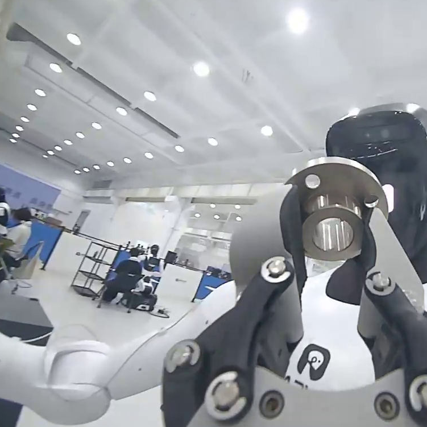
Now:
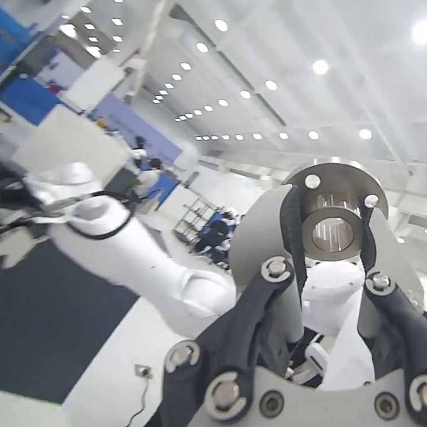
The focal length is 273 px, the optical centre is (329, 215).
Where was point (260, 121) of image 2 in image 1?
[147, 138]
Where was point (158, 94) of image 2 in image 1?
[14, 132]
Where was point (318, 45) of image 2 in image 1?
[192, 46]
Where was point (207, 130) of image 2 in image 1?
[86, 160]
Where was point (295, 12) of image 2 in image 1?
[158, 14]
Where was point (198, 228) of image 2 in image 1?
[101, 276]
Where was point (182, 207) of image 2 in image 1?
[75, 257]
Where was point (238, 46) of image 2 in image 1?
[99, 59]
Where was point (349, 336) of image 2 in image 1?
hidden
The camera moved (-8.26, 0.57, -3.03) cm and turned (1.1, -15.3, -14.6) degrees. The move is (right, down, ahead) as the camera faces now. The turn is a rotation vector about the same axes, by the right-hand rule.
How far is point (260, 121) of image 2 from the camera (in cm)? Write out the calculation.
Match in image 1: (147, 138)
Lens distortion: too large to triangulate
Estimated depth ≈ 811.9 cm
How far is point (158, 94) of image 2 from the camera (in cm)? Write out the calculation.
Match in image 1: (14, 132)
Lens distortion: too large to triangulate
Estimated depth ≈ 773.8 cm
